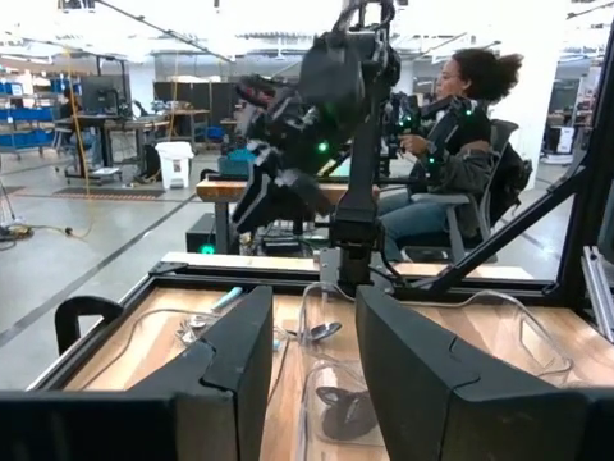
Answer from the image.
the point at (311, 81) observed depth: 0.4 metres
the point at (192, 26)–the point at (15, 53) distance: 2.2 metres
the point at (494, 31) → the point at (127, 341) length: 5.4 metres
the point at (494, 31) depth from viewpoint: 4.8 metres
